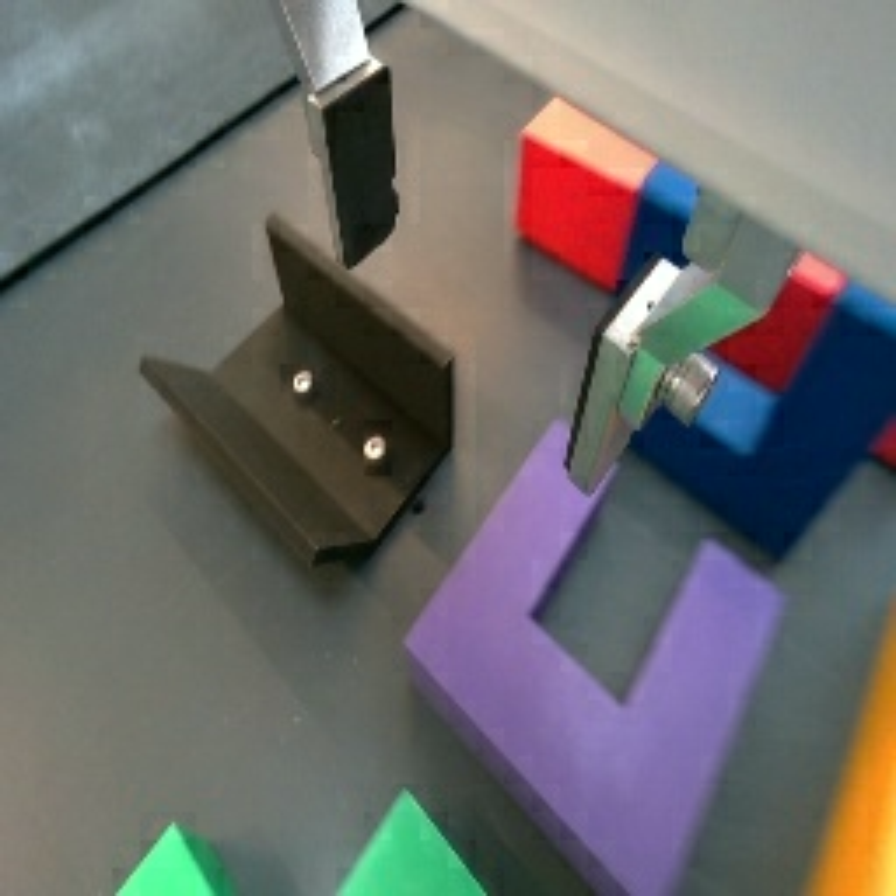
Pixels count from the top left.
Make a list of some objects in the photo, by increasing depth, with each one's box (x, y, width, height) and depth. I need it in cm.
1. green block: [340, 791, 143, 105], 16.5 cm
2. purple U-shaped block: [406, 424, 378, 472], 17.3 cm
3. blue U-shaped block: [620, 161, 76, 123], 19.4 cm
4. blue U-shaped block: [634, 284, 262, 272], 21.9 cm
5. red block: [872, 420, 24, 49], 25.5 cm
6. red block: [714, 252, 133, 140], 26.5 cm
7. black metal bracket: [140, 217, 312, 347], 27.2 cm
8. red block: [518, 98, 140, 192], 29.3 cm

